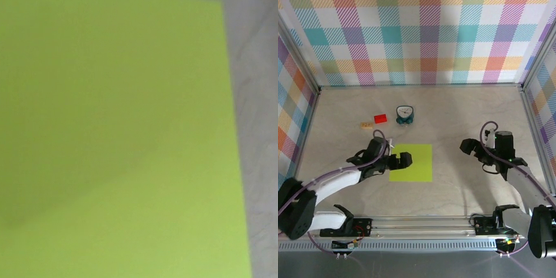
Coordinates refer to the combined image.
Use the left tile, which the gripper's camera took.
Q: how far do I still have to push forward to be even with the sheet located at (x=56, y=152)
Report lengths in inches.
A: 2.5 in
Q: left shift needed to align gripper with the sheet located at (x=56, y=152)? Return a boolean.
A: true
